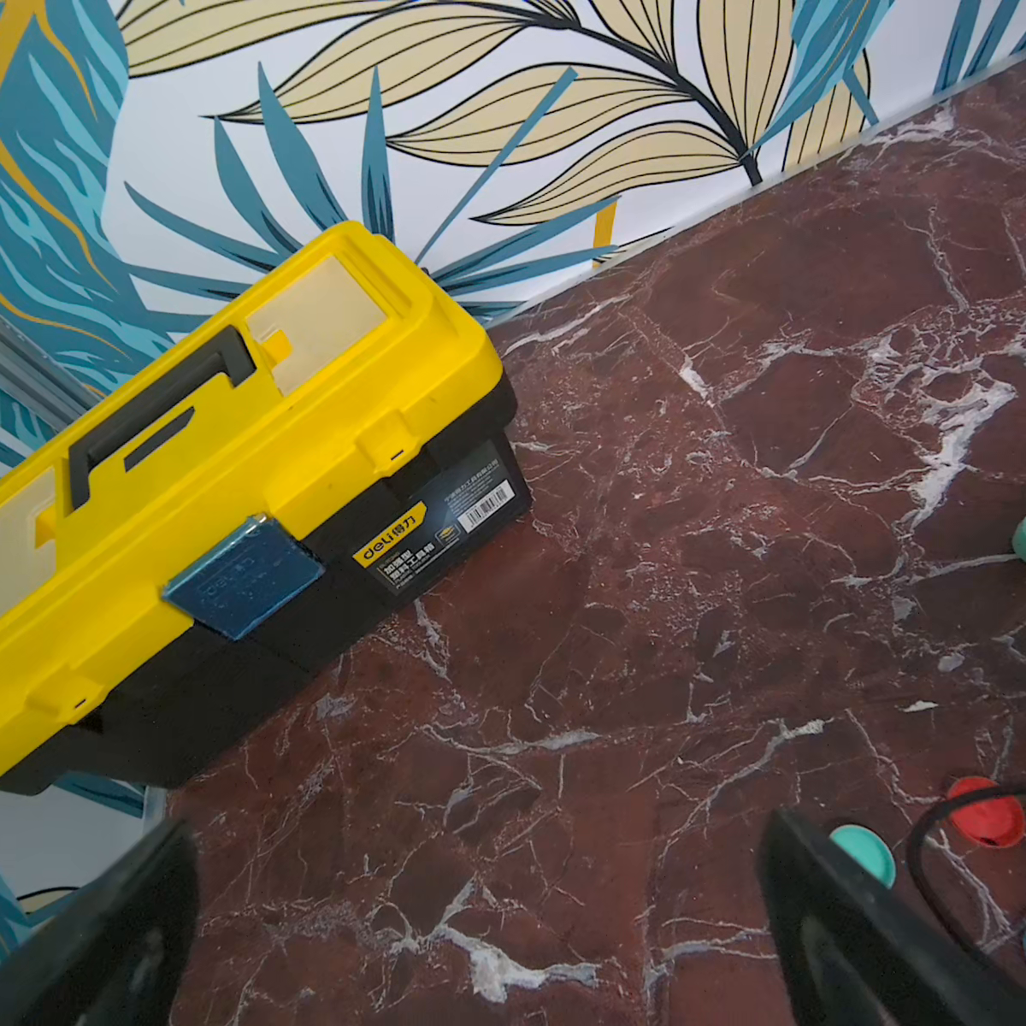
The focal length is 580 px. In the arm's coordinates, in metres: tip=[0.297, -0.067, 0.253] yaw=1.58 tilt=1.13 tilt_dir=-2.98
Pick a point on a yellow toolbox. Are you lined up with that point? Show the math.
Yellow toolbox: pixel (284, 479)
Spot straight below the gripper: (637, 923)
Offset right in the image: about -0.135 m
Offset up in the image: about 0.173 m
Image right, in the arm's axes = (cos(yaw), sin(yaw)) = (cos(1.58), sin(1.58)) = (-0.009, 1.000)
Image up, in the arm's axes = (-sin(yaw), cos(yaw)) = (-1.000, -0.009)
Move = offset right * image right + offset up * image up = -0.135 * (-0.009, 1.000) + 0.173 * (-1.000, -0.009) = (-0.172, -0.137) m
Target = tip + move = (0.297, -0.067) + (-0.172, -0.137) = (0.125, -0.204) m
Distance to move = sqrt((-0.172)^2 + (-0.137)^2) = 0.220 m
Lined up (within 0.02 m)? 0.220 >= 0.02, so no
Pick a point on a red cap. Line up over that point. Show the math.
Red cap: pixel (990, 821)
Spot straight below the gripper: (637, 923)
Offset right in the image: about 0.160 m
Offset up in the image: about 0.032 m
Image right, in the arm's axes = (cos(yaw), sin(yaw)) = (cos(1.58), sin(1.58)) = (-0.009, 1.000)
Image up, in the arm's axes = (-sin(yaw), cos(yaw)) = (-1.000, -0.009)
Move = offset right * image right + offset up * image up = 0.160 * (-0.009, 1.000) + 0.032 * (-1.000, -0.009) = (-0.033, 0.160) m
Target = tip + move = (0.297, -0.067) + (-0.033, 0.160) = (0.264, 0.093) m
Distance to move = sqrt((-0.033)^2 + 0.160^2) = 0.163 m
Lined up before moving (within 0.02 m)? 0.163 >= 0.02, so no
